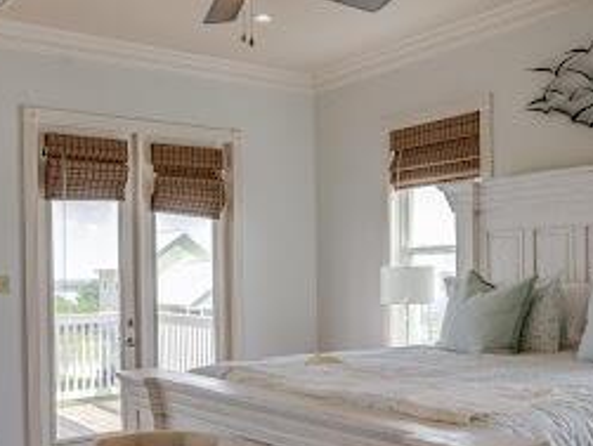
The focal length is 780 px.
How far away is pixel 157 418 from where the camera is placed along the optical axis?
334 cm

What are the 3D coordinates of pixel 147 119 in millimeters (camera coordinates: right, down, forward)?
(-999, -691, 5407)

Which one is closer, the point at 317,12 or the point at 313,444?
the point at 313,444

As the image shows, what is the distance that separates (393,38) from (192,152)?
5.18 ft

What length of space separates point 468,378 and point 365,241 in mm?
2743

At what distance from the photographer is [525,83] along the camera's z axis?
4.61m

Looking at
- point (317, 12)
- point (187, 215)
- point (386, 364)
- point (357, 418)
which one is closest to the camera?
point (357, 418)

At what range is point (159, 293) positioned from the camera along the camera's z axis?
5437 mm

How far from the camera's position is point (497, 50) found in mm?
4782

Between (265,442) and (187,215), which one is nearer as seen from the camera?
(265,442)

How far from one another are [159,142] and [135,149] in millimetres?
179

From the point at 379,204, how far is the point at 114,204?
183cm

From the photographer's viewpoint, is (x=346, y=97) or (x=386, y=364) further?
(x=346, y=97)

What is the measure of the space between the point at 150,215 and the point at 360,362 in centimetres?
236

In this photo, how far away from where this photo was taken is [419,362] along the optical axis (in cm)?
355

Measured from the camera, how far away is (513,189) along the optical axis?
177 inches

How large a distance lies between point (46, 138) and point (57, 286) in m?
0.94

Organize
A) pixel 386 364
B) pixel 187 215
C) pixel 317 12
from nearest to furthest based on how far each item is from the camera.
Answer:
pixel 386 364
pixel 317 12
pixel 187 215

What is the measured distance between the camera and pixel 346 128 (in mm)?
5907

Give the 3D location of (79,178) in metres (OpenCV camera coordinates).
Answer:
(-1.38, -0.28, 5.10)

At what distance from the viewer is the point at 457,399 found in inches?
95.5

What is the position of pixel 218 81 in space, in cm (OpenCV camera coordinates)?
(-55, -100, 574)

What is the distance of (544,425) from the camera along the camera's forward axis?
218 centimetres
